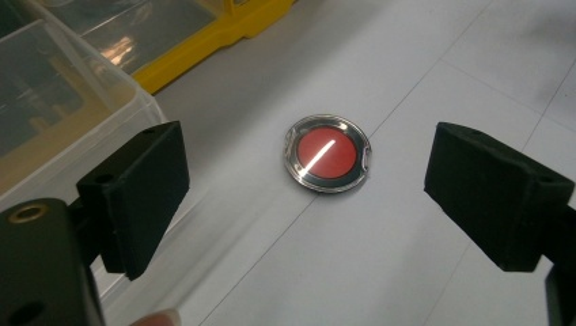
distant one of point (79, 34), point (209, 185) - Point (79, 34).
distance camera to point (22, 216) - 63 millimeters.
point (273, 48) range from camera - 264 millimeters.
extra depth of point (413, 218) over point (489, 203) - 119 millimeters.
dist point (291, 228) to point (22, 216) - 140 millimeters.
